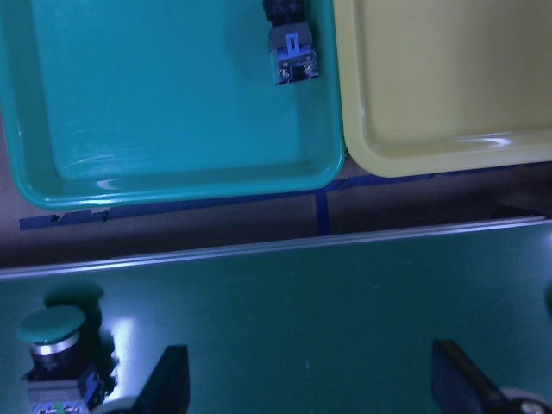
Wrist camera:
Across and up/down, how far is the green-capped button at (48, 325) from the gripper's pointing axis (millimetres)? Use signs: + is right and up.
(-161, -27)

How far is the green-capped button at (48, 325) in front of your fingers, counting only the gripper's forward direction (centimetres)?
10

